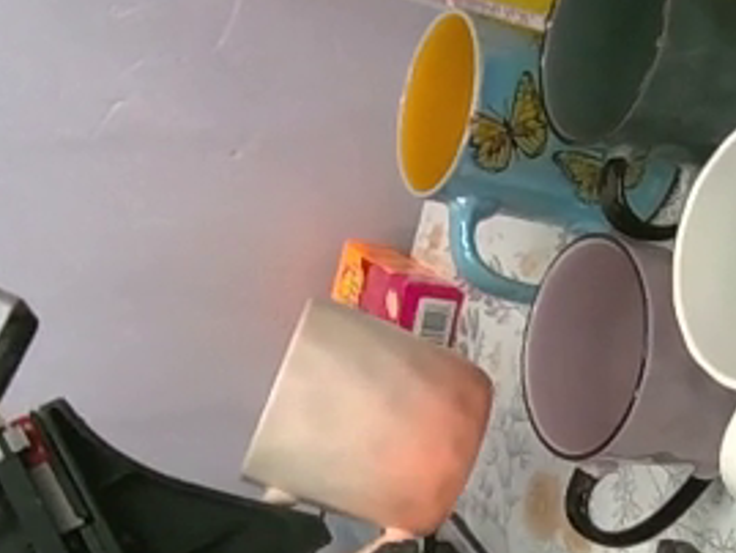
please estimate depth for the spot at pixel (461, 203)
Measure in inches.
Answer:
The estimated depth of the spot at pixel (461, 203) from the camera is 19.0 inches.
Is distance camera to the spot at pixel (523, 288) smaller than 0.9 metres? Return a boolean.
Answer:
True
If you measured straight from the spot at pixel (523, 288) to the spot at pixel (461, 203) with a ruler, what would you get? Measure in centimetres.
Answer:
distance from the spot at pixel (523, 288) to the spot at pixel (461, 203) is roughly 6.0 centimetres
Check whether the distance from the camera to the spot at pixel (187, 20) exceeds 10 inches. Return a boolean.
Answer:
True
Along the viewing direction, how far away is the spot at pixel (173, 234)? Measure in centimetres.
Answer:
Measured from the camera, the spot at pixel (173, 234) is 79.0 centimetres away.
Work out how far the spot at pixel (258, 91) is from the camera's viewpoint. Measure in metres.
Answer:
Relative to the camera, the spot at pixel (258, 91) sits at a depth of 0.775 metres.
